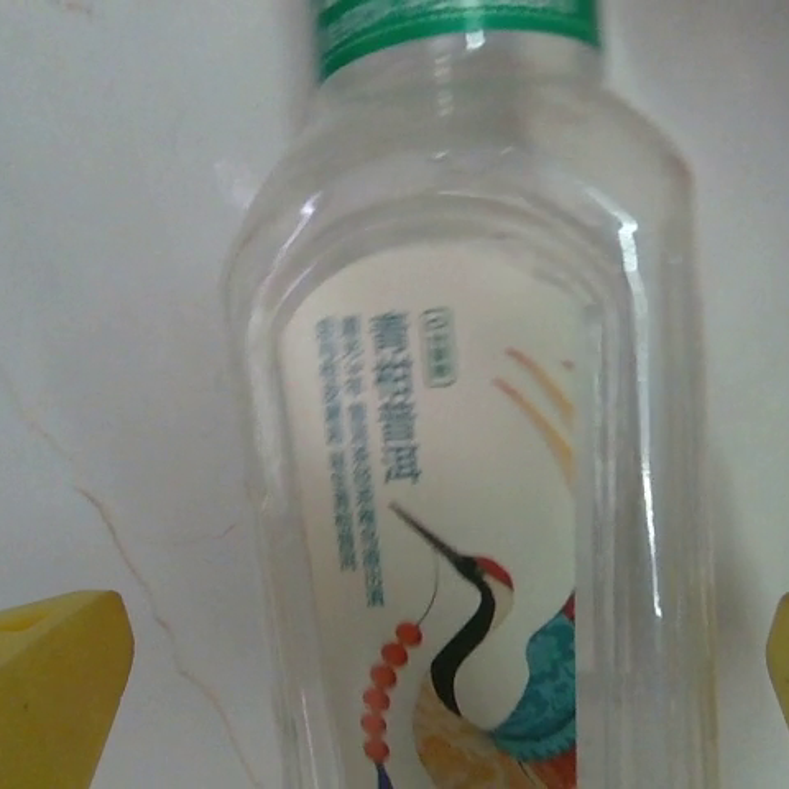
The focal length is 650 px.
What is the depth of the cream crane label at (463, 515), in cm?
7.0
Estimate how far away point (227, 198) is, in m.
0.13
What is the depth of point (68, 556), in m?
0.15
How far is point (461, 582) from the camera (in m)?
0.07
